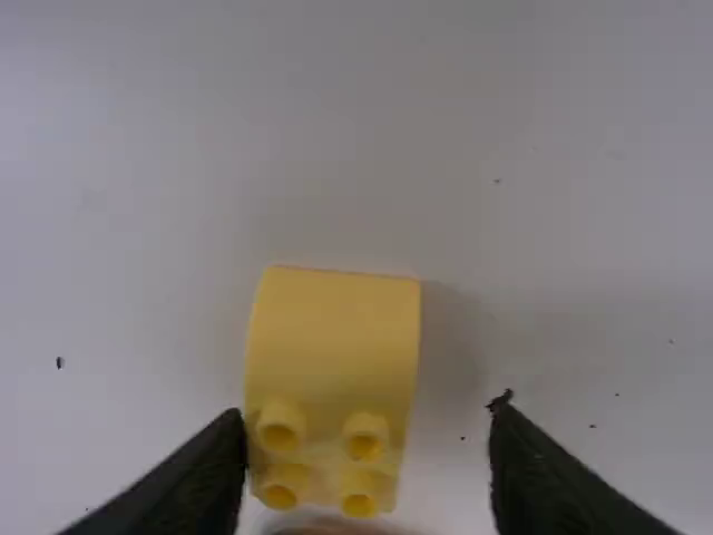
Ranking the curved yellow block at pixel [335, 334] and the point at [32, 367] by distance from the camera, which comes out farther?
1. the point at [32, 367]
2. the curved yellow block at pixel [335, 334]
1
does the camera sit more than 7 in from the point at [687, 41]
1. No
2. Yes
1
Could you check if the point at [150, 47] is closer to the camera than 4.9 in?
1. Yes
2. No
1
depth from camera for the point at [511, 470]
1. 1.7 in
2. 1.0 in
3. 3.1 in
3
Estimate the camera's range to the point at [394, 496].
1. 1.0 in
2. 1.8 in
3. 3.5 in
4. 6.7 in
3
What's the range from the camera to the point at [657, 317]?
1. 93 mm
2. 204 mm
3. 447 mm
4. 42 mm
1
